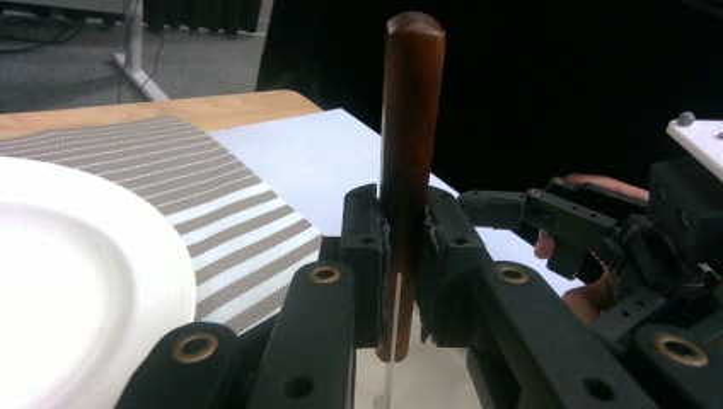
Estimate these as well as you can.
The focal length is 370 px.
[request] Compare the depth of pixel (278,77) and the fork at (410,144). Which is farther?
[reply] It's pixel (278,77).
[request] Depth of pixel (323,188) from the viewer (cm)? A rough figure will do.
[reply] 39 cm or so.
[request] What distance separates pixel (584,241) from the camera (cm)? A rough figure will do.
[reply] About 21 cm from the camera.
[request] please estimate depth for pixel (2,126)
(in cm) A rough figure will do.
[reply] Close to 32 cm.
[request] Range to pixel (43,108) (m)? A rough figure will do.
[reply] Estimated at 1.23 m.
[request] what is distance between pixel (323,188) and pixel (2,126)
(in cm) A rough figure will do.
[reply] My estimate is 28 cm.
